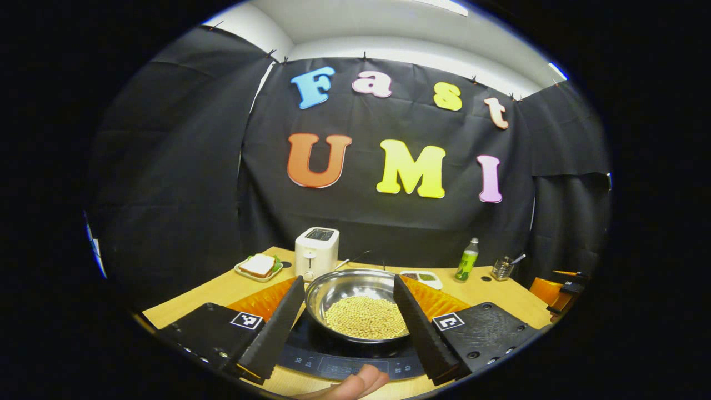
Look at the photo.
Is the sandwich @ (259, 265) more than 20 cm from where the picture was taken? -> yes
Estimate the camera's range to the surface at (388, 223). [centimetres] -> 81.2
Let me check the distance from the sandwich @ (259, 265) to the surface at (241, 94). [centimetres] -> 91.7
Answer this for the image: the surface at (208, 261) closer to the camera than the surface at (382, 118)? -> yes
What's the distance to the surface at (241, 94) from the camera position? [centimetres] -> 61.3
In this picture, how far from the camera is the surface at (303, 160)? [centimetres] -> 80.3
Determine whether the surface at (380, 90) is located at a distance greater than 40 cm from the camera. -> yes
